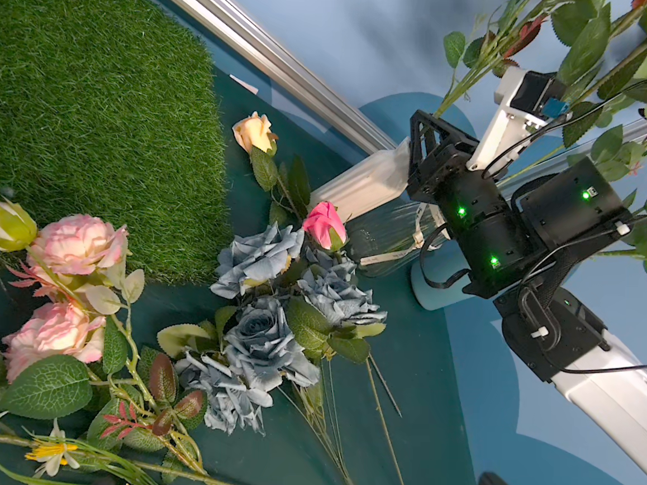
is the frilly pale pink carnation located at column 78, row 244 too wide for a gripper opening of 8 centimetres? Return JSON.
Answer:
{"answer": false}
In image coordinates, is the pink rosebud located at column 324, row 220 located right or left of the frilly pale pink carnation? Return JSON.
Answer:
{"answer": "right"}
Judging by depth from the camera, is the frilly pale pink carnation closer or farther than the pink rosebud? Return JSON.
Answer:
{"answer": "closer"}
